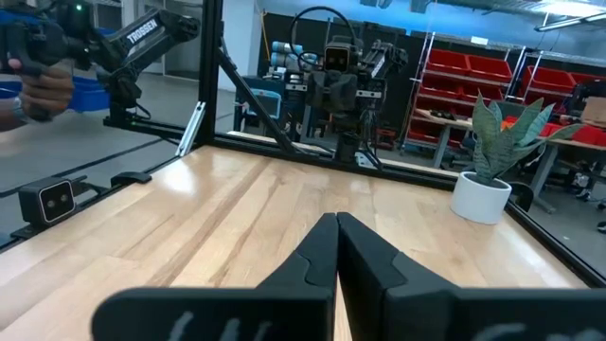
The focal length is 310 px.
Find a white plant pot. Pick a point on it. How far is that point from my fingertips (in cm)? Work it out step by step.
Where the fingertips would meet: at (333, 224), depth: about 10.9 cm
White plant pot: at (481, 197), depth: about 56.3 cm
Ahead = object depth - fingertip depth = 56.3 - 10.9 = 45.4 cm
Right of the fingertips: about 31.8 cm
Down from the fingertips: about 2.9 cm
Total distance = sqrt(ahead^2 + right^2 + down^2) = sqrt(45.4^2 + 31.8^2 + 2.9^2) = 55.5 cm
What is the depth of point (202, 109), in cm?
72.7
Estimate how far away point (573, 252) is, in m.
0.478
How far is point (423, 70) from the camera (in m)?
3.787
